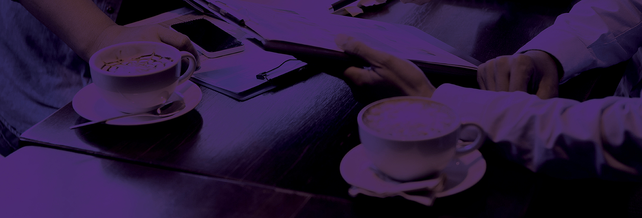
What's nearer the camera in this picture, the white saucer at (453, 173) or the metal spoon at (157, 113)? the white saucer
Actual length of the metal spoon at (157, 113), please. approximately 14.3 centimetres
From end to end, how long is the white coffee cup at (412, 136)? approximately 10.8 centimetres
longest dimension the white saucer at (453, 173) approximately 13.6 centimetres
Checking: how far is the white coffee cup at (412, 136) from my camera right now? approximately 39.8 centimetres
